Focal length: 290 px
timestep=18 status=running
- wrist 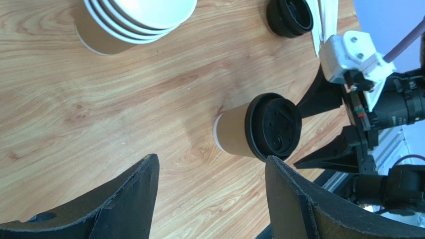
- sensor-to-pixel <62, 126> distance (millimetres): 309
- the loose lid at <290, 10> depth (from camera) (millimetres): 517
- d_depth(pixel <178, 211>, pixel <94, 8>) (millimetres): 137
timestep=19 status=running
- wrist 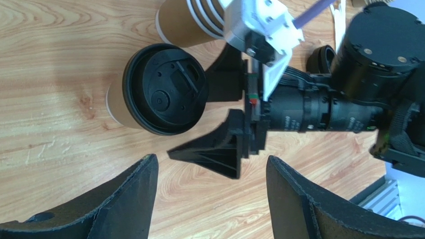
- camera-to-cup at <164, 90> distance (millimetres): 268
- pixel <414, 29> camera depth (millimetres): 207
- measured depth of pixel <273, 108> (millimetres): 266
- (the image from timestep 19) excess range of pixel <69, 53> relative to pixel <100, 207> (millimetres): 234
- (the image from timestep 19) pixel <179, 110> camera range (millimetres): 275
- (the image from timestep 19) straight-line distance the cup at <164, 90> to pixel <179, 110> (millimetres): 23
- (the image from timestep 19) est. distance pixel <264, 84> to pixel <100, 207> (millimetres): 186
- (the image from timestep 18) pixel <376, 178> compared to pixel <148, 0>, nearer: pixel <148, 0>
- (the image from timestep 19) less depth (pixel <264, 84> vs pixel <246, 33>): pixel <246, 33>
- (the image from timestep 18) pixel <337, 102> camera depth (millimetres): 389
